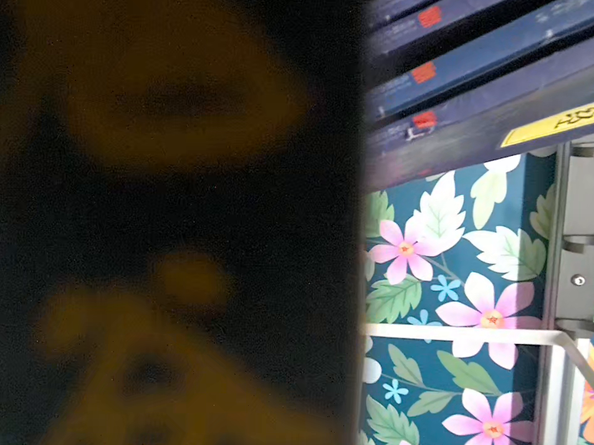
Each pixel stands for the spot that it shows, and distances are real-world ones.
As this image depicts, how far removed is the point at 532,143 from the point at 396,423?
1.315ft

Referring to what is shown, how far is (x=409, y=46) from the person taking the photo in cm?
15.1

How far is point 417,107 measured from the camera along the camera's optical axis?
0.498 feet

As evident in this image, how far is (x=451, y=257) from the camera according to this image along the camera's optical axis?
47.4 cm

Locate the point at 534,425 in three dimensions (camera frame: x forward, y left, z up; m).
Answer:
(0.487, -0.247, -0.204)

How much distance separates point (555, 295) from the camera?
0.43 metres

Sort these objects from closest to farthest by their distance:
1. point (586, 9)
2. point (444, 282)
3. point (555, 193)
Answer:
point (586, 9) < point (555, 193) < point (444, 282)

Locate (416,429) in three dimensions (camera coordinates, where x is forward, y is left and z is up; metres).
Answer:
(0.523, -0.138, -0.232)

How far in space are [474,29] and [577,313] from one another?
36.1cm

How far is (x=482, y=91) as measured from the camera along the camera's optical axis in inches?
5.78

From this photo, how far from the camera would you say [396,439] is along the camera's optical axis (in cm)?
53.0

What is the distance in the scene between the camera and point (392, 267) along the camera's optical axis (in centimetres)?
48.7

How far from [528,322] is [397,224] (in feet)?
0.53

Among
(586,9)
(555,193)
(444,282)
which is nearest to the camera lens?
(586,9)

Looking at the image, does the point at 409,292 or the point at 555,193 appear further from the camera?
the point at 409,292

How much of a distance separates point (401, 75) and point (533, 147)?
0.12m

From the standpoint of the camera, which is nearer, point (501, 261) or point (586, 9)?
point (586, 9)

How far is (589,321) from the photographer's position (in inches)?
16.54

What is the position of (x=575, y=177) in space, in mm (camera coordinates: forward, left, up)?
(400, -231, 35)

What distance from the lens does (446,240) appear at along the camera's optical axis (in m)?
0.47

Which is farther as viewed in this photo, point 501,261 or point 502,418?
point 502,418

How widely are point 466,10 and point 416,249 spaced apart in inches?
13.84

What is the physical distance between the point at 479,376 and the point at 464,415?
0.161 ft
